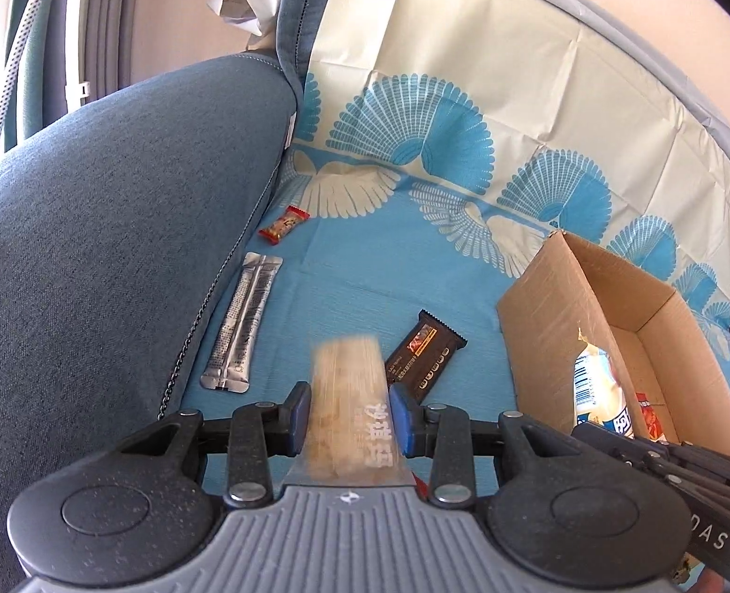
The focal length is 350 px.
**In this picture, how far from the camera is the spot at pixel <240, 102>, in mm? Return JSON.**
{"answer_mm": 300}

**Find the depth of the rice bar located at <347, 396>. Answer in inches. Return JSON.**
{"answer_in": 5.5}

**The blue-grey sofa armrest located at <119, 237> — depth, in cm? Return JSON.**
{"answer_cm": 14.3}

